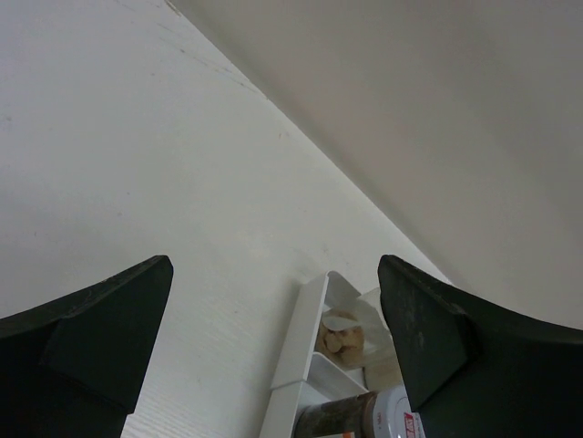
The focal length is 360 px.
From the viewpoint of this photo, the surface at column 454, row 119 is 56.0 cm away.
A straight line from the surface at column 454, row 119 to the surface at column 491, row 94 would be 6.0 cm long.
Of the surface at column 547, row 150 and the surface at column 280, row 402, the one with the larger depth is the surface at column 547, row 150.
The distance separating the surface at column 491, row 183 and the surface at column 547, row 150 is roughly 9.2 cm.
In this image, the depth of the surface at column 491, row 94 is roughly 52.5 cm.
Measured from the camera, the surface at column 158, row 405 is 23.7 cm away.
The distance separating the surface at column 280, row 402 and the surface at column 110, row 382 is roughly 20.9 cm.
